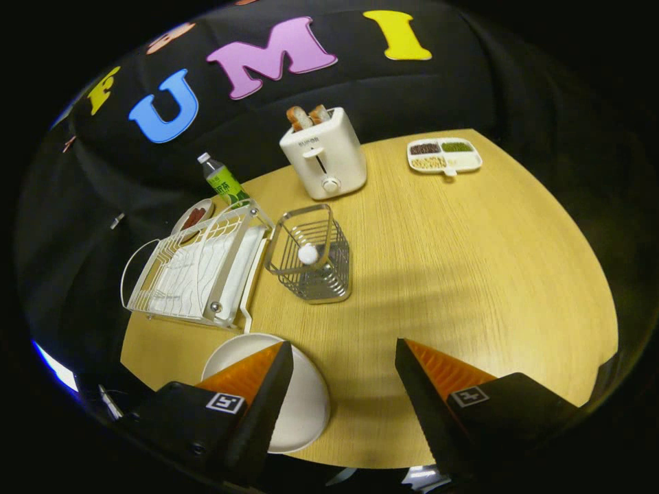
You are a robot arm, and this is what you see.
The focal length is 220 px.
1. Could you estimate how far the spot at pixel column 500, row 294 is from the camera? Answer in centimeters. Roughly is fine.
19 centimeters
2. Which is the more faraway one, the spot at pixel column 386, row 176 or the spot at pixel column 473, row 318?
the spot at pixel column 386, row 176
3. How far does the spot at pixel column 321, row 144 sit from the spot at pixel column 500, row 294? Answer in centimeters. Roughly is fine.
35 centimeters
4. Any idea how far the spot at pixel column 423, row 220 is from the spot at pixel column 521, row 200? Answer in centimeters. Roughly is fine.
18 centimeters
